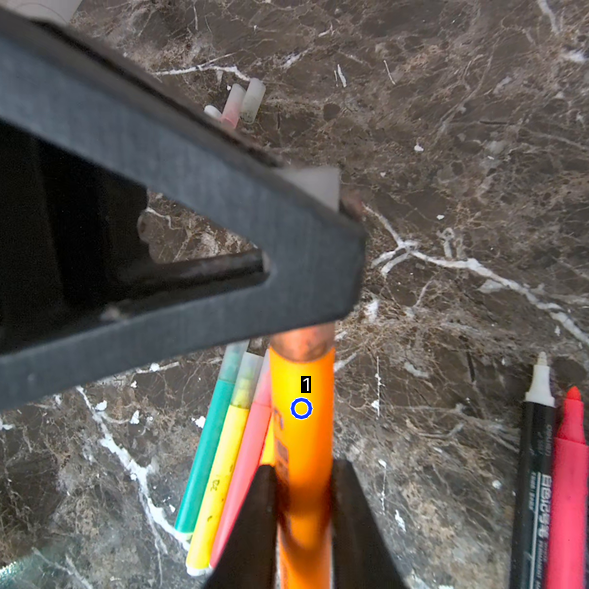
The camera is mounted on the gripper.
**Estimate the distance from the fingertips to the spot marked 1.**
1.1 inches.

